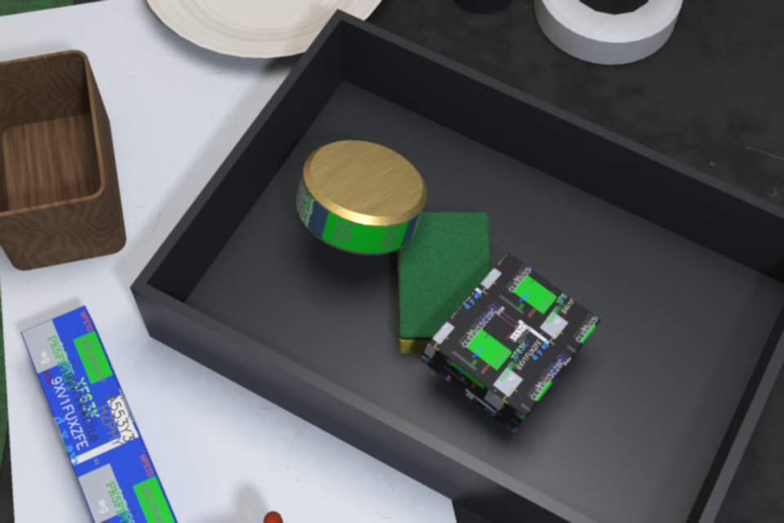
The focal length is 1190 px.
**Question:** What's the depth to the box seen at 510,341? Report lengths in cm. Roughly is fine. Tell me briefly.
**Answer:** 76 cm, roughly.

**Question:** So which is further, the bin seen at 56,163 or pixel 270,516? Tell me briefly.
**Answer:** It's the bin seen at 56,163.

**Question:** How far away from the viewer does the sponge seen at 439,273 sit? Report lengths in cm. Roughly is fine. Tell me briefly.
**Answer:** The sponge seen at 439,273 sits about 81 cm away.

**Question:** what depth is pixel 51,397 at
Report lengths in cm. Roughly is fine. Tell me briefly.
**Answer:** Looks like 76 cm.

**Question:** Depth reading at the can seen at 360,197? Report lengths in cm. Roughly is fine. Tell me briefly.
**Answer:** It's about 78 cm away.

**Question:** The bin seen at 56,163 is how far from the sponge seen at 439,273? Report lengths in cm. Roughly is fine. Tell me briefly.
**Answer:** That's roughly 30 cm.

**Question:** What's the z-distance of pixel 728,194 from the camera? Report lengths in cm. Roughly is fine. Tell me briefly.
**Answer:** 79 cm.

**Question:** distance from camera to pixel 472,343? Report lengths in cm. Roughly is fine. Tell me briefly.
**Answer:** Around 75 cm.

